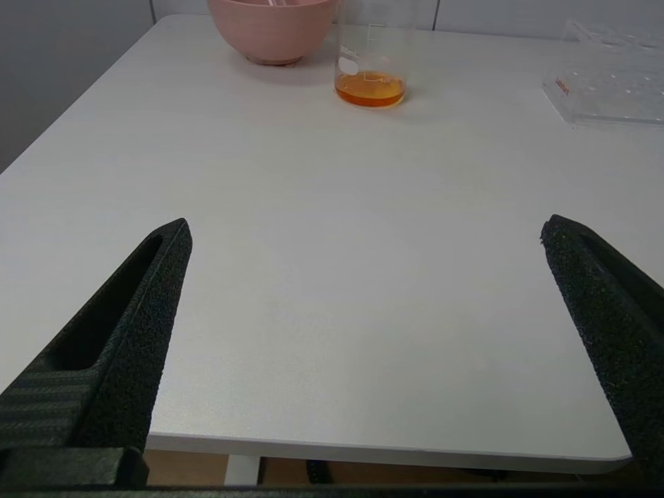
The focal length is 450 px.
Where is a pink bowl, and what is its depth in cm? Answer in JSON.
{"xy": [274, 33], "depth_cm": 46.5}
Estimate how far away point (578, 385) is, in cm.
23.8
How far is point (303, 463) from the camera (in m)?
0.213
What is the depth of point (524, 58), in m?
0.566
